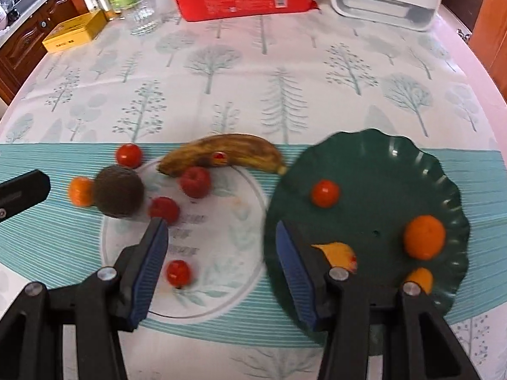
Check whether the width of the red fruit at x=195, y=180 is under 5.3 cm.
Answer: Yes.
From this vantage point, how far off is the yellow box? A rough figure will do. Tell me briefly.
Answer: Its depth is about 54 cm.
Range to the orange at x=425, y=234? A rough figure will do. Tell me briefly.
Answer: Approximately 19 cm.
